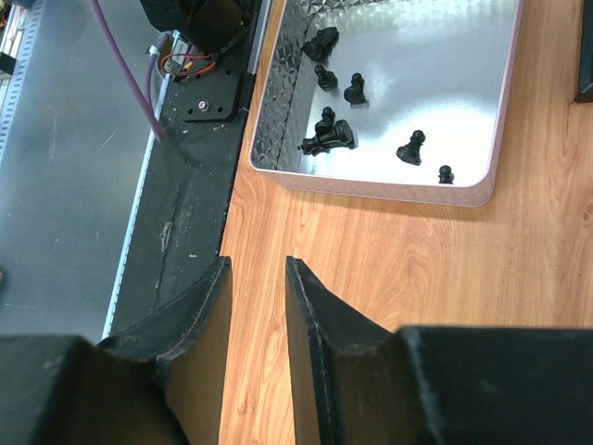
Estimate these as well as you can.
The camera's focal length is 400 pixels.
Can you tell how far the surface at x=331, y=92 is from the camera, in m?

0.350 metres or so.

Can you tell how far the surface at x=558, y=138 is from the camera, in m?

0.272 metres or so.

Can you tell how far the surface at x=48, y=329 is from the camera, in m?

0.455 metres or so.

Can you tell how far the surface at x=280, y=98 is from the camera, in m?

0.345 metres or so.

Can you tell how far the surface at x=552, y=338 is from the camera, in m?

0.036 metres or so.

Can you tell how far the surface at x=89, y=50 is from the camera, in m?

0.533 metres or so.

